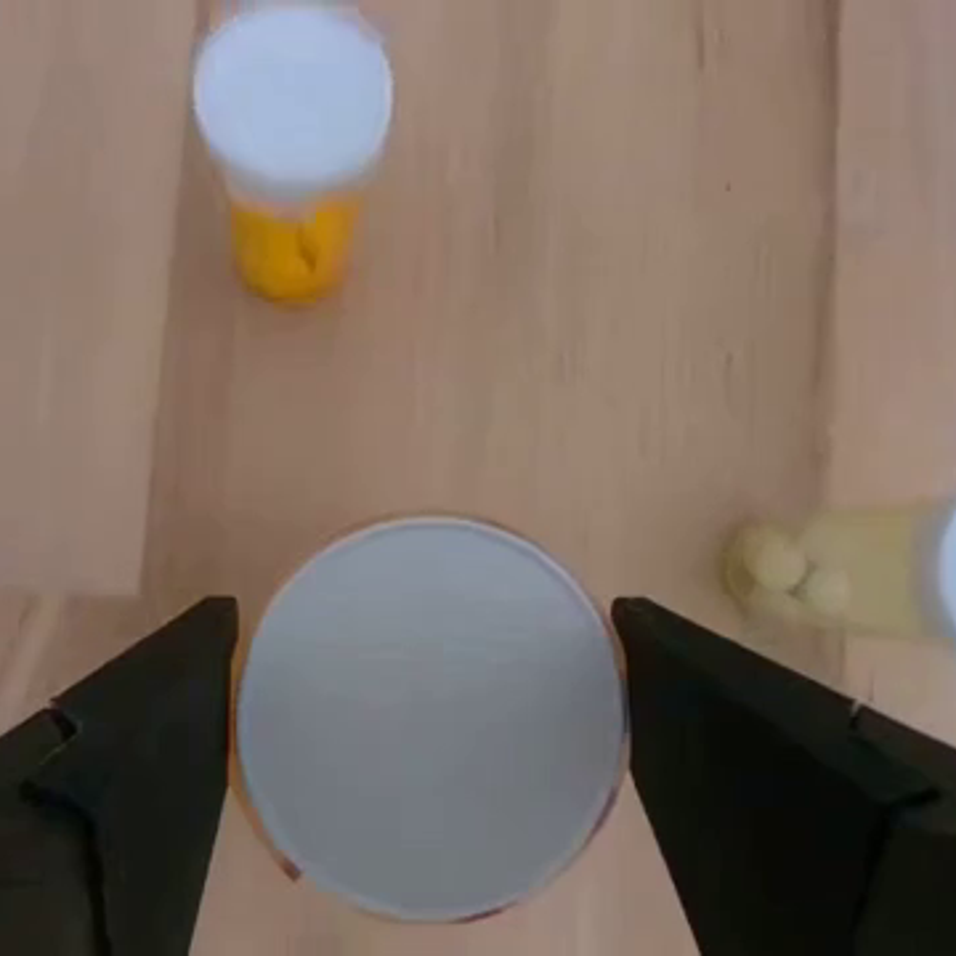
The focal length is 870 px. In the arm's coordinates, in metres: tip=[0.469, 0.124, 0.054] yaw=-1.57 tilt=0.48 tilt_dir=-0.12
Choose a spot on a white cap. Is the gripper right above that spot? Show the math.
White cap: at (290, 70)
Spot straight below the gripper: (437, 633)
Gap right in the picture ~ -0.020 m
Gap up in the picture ~ 0.072 m
Picture right, in the arm's axes = (cos(yaw), sin(yaw)) = (cos(-1.57), sin(-1.57)) = (0.001, -1.000)
Picture up, in the arm's axes = (-sin(yaw), cos(yaw)) = (1.000, 0.001)
Move = gap right * picture right + gap up * picture up = -0.020 * (0.001, -1.000) + 0.072 * (1.000, 0.001) = (0.072, 0.020) m
New position = tip + move = (0.469, 0.124) + (0.072, 0.020) = (0.541, 0.144) m
Length of the move = sqrt(0.072**2 + 0.020**2) = 0.075 m
Lined up (within 0.02 m)? 0.075 >= 0.02, so no
